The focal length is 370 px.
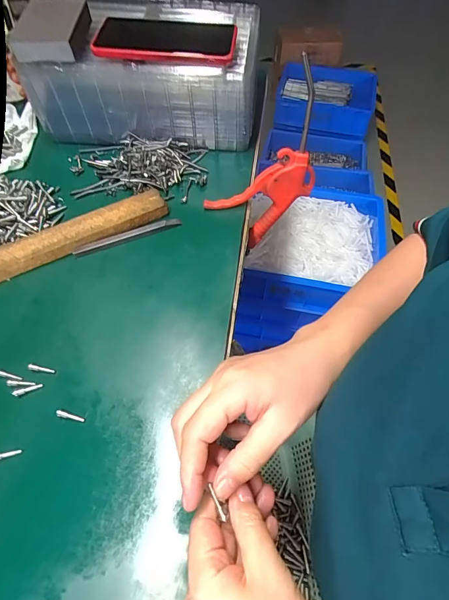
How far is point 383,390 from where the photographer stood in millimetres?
195

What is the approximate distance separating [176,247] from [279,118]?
1.255 meters

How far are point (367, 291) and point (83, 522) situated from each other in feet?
0.938

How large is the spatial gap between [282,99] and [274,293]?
2.946ft

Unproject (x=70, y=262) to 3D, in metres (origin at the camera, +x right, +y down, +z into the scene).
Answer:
(-0.165, -0.041, 0.397)

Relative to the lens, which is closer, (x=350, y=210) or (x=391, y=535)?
(x=391, y=535)

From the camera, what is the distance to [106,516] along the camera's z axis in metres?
0.281

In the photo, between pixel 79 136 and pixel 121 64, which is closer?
pixel 121 64

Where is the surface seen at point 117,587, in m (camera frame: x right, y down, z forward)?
(-0.074, 0.197, 0.259)

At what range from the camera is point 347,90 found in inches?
58.24

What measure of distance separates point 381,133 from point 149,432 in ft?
5.734

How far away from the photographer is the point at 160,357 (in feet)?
1.141

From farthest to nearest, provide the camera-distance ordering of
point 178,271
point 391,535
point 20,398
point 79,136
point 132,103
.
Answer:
point 79,136 > point 132,103 > point 178,271 > point 20,398 > point 391,535

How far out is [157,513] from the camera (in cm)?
28.2

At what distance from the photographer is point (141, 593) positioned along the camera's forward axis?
0.843 feet

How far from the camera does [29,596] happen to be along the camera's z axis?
0.256 m

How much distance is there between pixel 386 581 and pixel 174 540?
160 mm

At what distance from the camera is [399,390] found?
0.616 feet

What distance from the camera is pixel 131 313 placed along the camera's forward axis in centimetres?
37.0

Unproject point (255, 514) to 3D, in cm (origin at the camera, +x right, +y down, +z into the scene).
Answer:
(1.9, 13.1, 22.8)

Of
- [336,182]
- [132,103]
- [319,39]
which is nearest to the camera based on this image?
[132,103]

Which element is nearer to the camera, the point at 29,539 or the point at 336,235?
the point at 29,539

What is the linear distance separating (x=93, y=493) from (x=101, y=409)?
0.210ft
